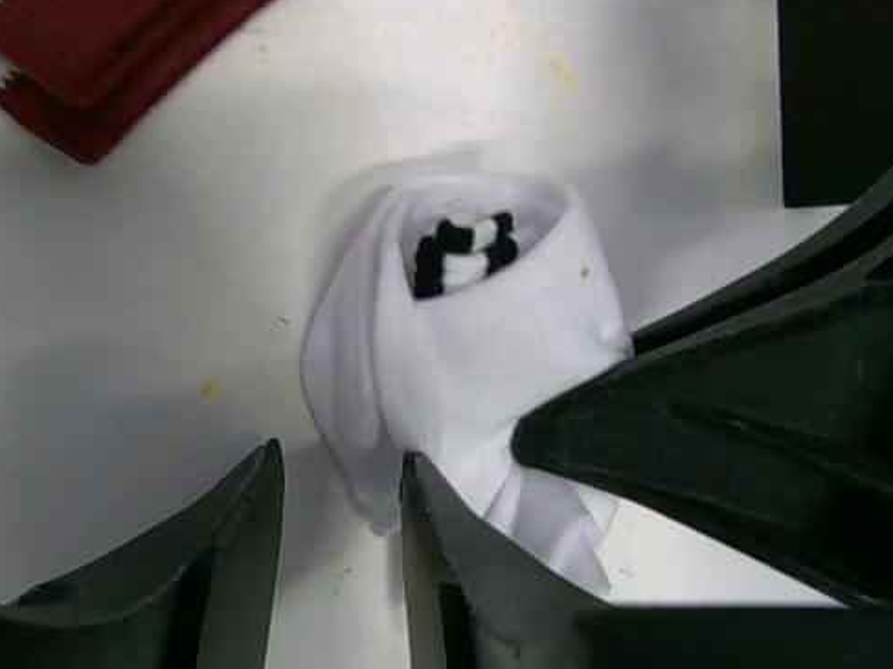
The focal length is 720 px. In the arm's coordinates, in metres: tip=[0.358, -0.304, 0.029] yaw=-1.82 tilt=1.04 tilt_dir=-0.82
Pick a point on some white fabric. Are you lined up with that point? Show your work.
White fabric: pixel (436, 375)
Going straight down, the gripper lands at: (291, 453)
Error right in the picture ~ 0.012 m
Error up in the picture ~ 0.019 m
Picture right, in the arm's axes = (cos(yaw), sin(yaw)) = (cos(-1.82), sin(-1.82)) = (-0.247, -0.969)
Picture up, in the arm's axes = (-sin(yaw), cos(yaw)) = (0.969, -0.247)
Move = error right * picture right + error up * picture up = 0.012 * (-0.247, -0.969) + 0.019 * (0.969, -0.247) = (0.015, -0.016) m
New position = tip + move = (0.358, -0.304) + (0.015, -0.016) = (0.373, -0.320) m
Distance to move = sqrt(0.015**2 + (-0.016)**2) = 0.022 m
Lined up (within 0.02 m)? 0.022 >= 0.02, so no
